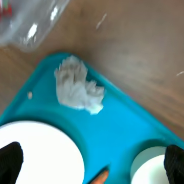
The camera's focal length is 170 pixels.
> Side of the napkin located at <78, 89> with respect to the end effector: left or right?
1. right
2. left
2
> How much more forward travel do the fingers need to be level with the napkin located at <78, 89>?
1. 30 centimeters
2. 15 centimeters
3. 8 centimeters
2
